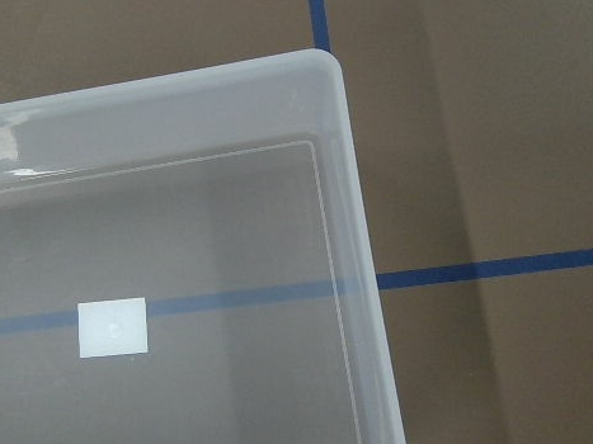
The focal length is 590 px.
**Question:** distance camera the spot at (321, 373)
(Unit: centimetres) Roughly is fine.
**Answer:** 37 centimetres

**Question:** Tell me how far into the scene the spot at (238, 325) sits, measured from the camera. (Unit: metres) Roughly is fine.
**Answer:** 0.37 metres

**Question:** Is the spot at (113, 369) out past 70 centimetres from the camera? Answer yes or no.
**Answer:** no

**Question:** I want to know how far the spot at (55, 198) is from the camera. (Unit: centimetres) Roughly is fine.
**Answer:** 39 centimetres

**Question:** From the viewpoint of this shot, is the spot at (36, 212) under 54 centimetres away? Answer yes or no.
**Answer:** yes

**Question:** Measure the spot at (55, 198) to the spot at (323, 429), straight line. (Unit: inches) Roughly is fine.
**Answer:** 9 inches

